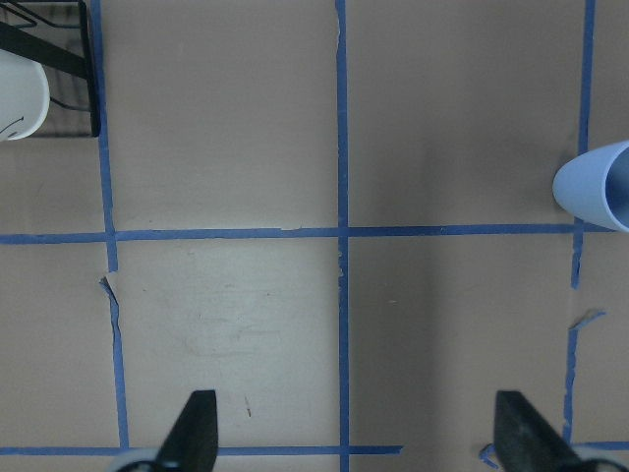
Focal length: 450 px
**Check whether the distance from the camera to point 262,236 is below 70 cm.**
yes

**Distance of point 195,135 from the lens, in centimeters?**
About 45.6 cm from the camera.

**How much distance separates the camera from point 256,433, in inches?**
19.5 in or so.

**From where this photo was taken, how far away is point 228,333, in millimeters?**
Roughly 482 mm from the viewpoint.

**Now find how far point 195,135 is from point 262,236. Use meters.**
It comes to 0.122 m.

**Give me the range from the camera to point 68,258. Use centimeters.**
About 47.4 cm.

